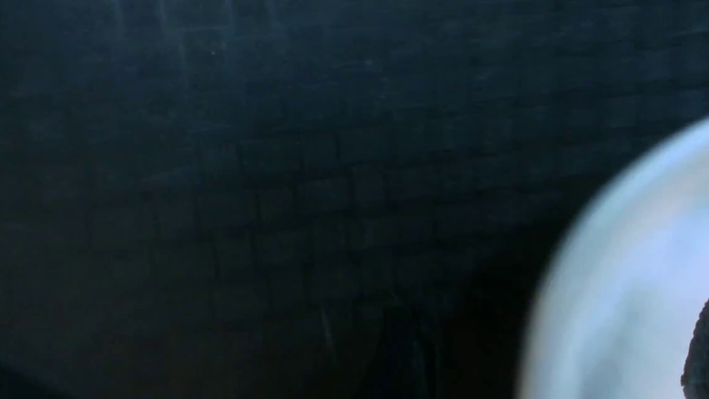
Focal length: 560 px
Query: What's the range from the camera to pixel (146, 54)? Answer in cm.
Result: about 11.3 cm
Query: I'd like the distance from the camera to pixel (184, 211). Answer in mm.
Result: about 119 mm
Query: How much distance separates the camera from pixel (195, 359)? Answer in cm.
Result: about 12.5 cm
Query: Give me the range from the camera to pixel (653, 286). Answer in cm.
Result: about 13.3 cm
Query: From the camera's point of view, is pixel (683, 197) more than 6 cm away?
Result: yep
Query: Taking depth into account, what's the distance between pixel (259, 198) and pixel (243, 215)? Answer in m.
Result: about 0.005 m
